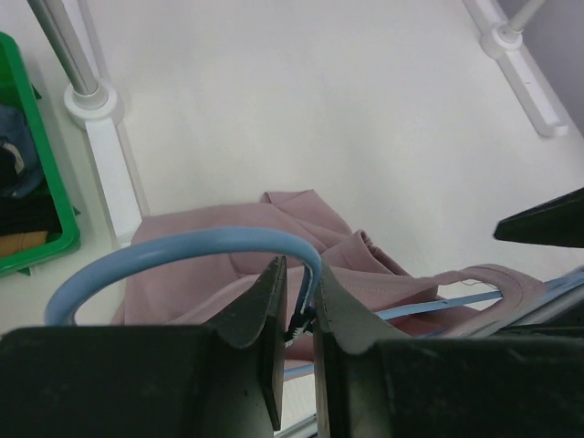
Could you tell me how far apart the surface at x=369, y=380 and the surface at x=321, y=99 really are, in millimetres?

Approximately 487 mm

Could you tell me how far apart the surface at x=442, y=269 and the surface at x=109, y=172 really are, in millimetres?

Approximately 412 mm

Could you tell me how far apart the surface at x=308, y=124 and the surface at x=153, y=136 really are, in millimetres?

Approximately 196 mm

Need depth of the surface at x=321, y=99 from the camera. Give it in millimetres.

Approximately 492 mm

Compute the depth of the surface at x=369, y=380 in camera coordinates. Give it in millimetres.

Approximately 42 mm

